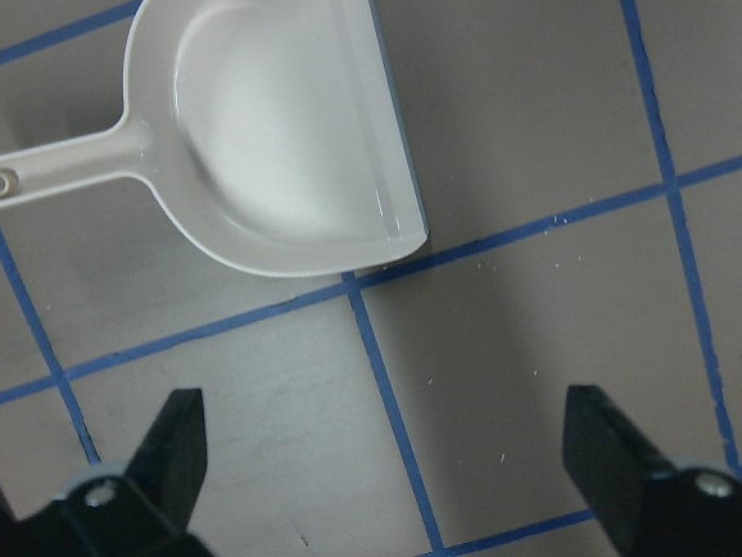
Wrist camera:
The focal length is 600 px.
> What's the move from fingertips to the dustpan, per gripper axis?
left: 76 millimetres, up: 66 millimetres and forward: 279 millimetres
